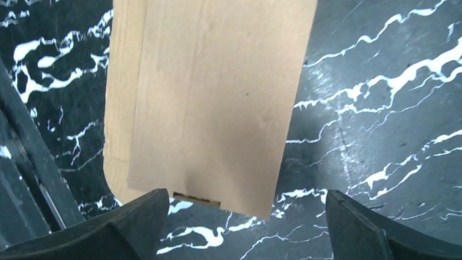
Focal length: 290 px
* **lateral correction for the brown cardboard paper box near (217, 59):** left
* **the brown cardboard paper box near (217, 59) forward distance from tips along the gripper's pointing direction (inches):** 2.5
